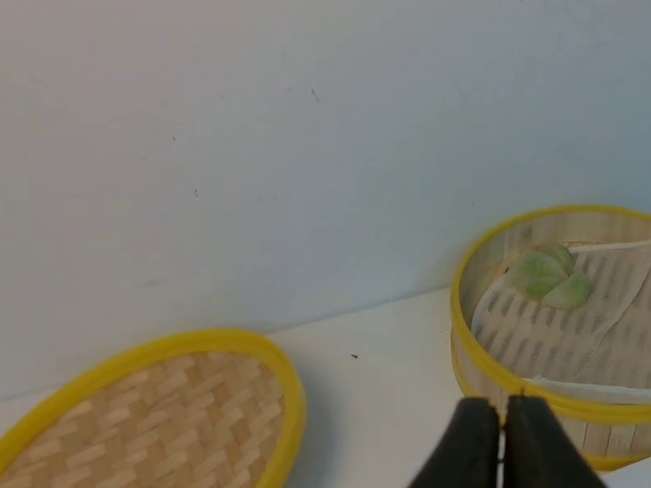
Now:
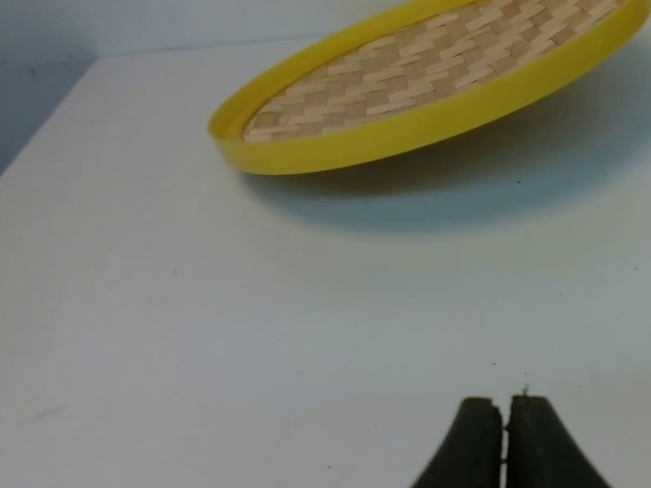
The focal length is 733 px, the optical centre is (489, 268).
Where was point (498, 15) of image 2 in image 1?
[184, 380]
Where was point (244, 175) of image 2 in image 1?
out of view
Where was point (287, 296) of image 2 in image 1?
out of view
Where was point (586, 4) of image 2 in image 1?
[257, 391]
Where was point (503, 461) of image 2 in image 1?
on the gripper
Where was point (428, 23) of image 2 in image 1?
[120, 385]
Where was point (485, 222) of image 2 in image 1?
out of view
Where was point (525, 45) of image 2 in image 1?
[212, 430]
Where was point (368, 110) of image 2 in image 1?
out of view
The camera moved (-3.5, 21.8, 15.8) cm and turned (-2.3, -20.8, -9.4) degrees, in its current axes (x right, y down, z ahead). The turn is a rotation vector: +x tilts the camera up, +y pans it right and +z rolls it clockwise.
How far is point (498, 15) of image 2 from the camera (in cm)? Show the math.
Same point in image 1: (184, 380)
Lens distortion: small
Corrected for the turn = (184, 380) rotated by (2.3, 20.8, 9.4) degrees = (455, 316)
Parallax in y = 316 − 15 = 301 px
Pixels from centre = 316 − 268 = 48 px
Depth = (focal length × move down − pixels from centre × move ahead) / parallax = (733 × 21.8 − 48 × 15.8) / 301 = (15979.4 − 758.4) / 301 = 15221 / 301 = 50.6 cm
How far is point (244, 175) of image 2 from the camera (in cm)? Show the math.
Same point in image 1: out of view, so can't triangulate
Estimated depth ≈ 44.4 cm
